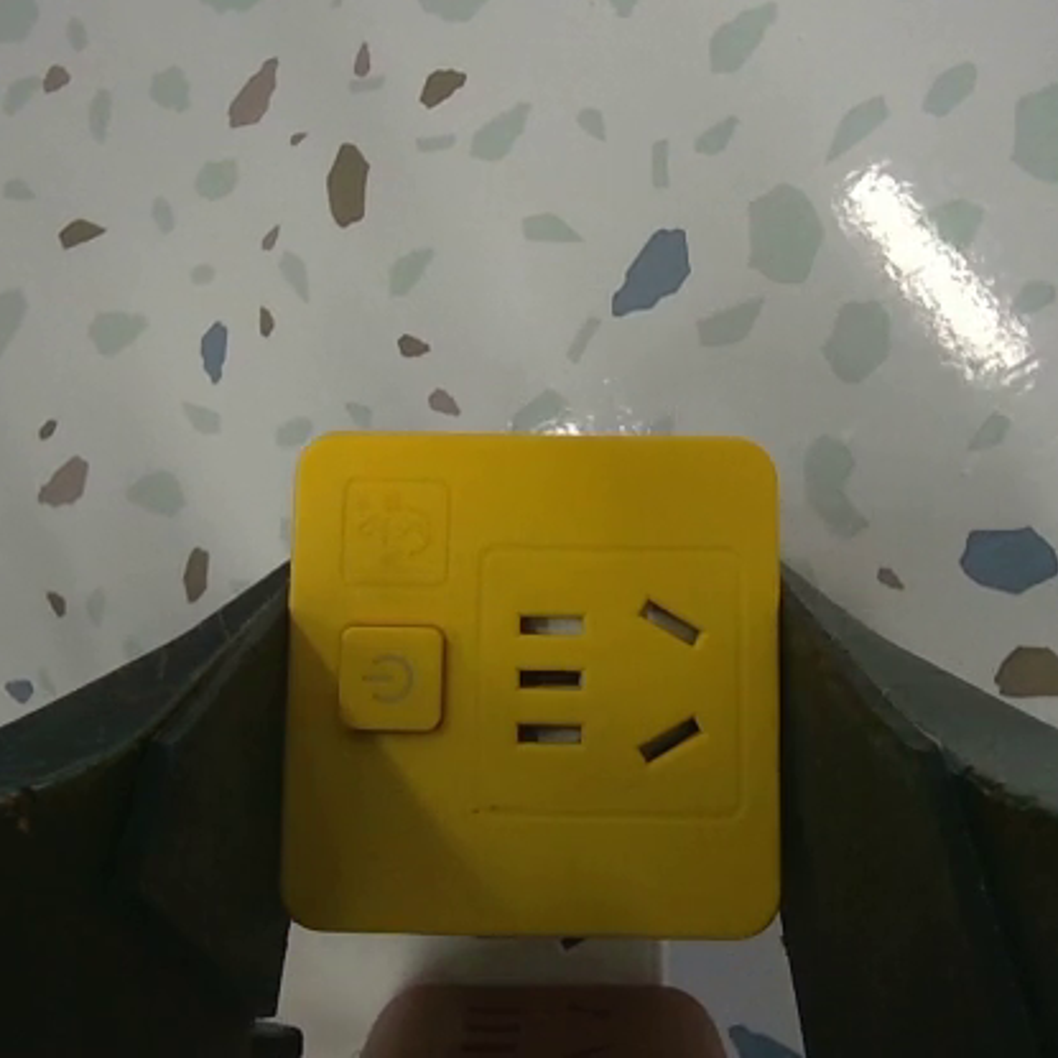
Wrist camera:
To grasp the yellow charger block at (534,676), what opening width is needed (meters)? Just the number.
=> 0.057
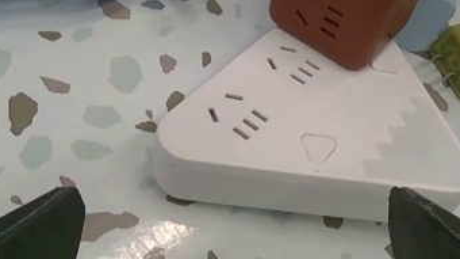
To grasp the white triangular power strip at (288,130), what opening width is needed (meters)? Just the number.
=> 0.072
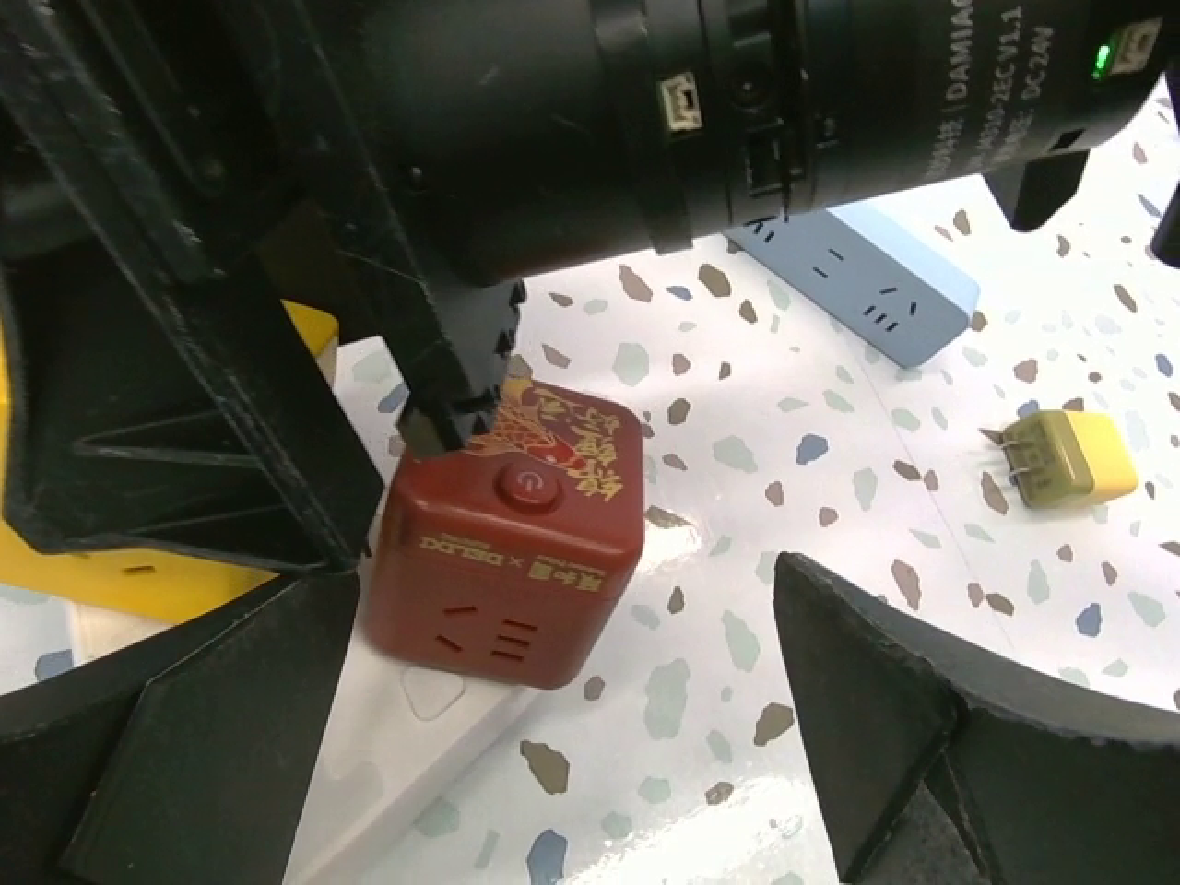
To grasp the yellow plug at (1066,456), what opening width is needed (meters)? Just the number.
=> 0.051
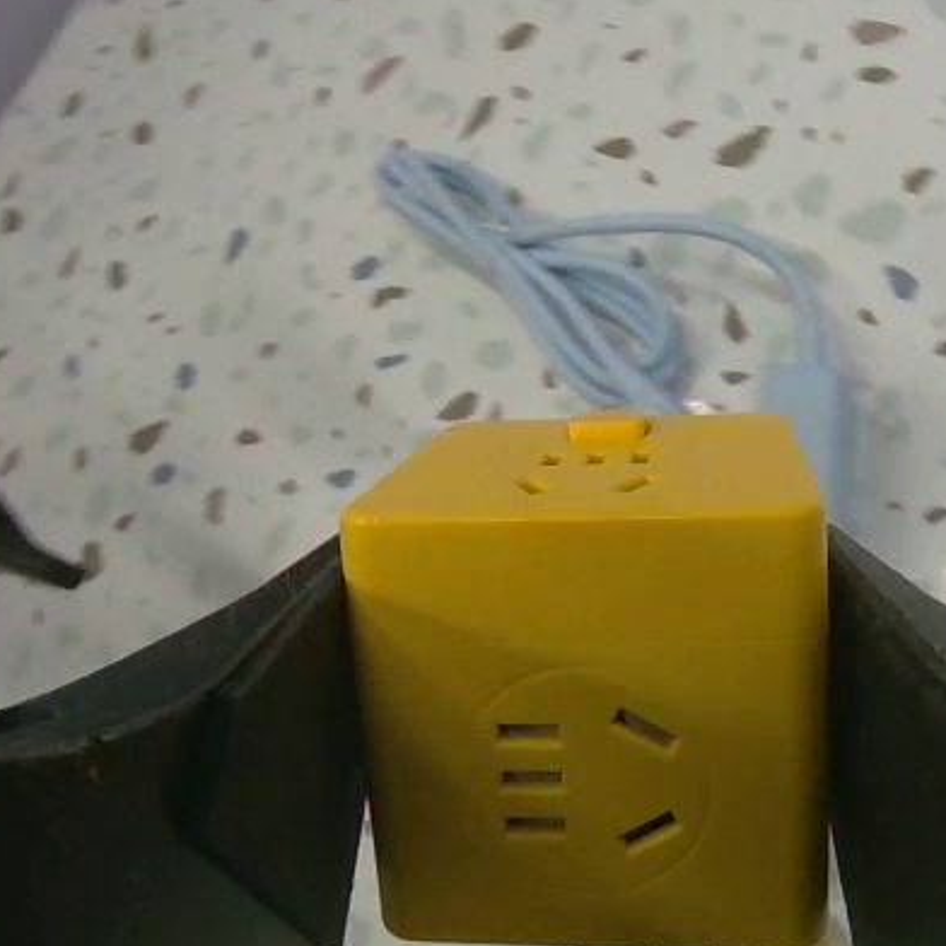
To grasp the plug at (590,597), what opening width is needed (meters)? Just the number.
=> 0.055
